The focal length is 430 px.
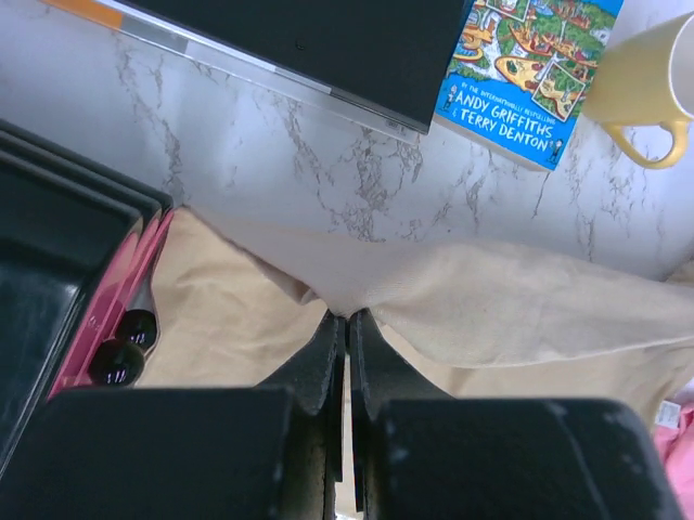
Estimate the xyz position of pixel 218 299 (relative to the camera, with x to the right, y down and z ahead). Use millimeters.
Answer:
(-112, 31, 352)

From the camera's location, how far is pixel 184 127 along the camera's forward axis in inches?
12.62

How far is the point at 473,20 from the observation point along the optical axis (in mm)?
342

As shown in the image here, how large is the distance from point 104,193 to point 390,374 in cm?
14.8

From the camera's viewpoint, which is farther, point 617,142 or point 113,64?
point 617,142

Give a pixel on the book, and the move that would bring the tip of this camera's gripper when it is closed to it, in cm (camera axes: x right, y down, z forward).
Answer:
(522, 65), offset (14.6, -18.6, 21.0)

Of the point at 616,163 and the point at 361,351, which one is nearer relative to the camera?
the point at 361,351

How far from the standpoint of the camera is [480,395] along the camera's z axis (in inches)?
16.99

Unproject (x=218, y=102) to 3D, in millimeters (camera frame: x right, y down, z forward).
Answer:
(-103, -122, 323)

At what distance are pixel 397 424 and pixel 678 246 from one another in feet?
1.908

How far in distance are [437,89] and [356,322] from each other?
0.271 meters

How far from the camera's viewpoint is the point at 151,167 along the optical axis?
32.0 cm

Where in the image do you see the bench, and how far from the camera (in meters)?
[325,164], 0.355 meters

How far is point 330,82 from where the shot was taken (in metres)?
0.309

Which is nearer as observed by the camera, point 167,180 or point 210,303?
point 167,180

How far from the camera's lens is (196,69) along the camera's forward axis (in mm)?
315

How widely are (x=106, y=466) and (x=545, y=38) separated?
430 millimetres

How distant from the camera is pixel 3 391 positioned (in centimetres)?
15.6

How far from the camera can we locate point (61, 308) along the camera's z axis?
155 millimetres
